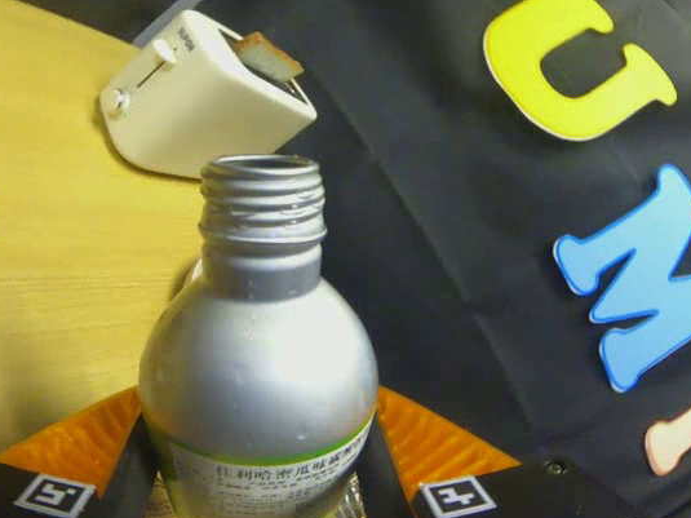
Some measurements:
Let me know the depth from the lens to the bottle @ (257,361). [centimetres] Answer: about 8.8 cm
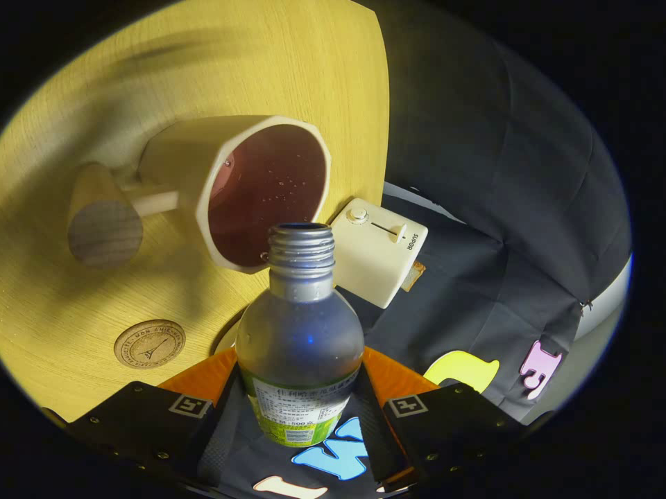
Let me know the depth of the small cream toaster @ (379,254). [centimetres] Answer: about 35.8 cm
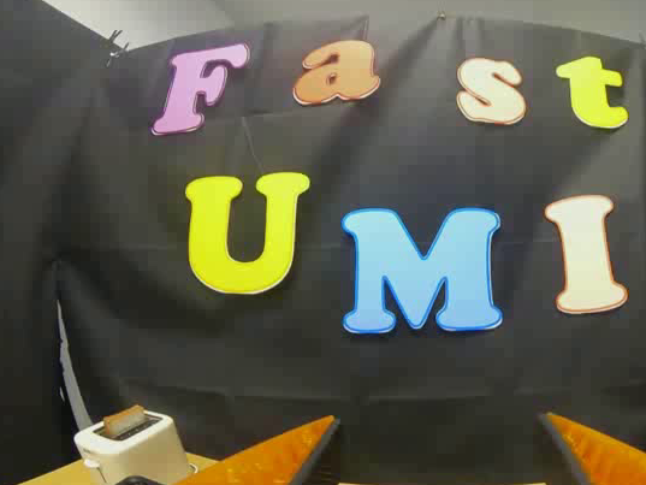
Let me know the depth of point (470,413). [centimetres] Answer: about 70.6 cm
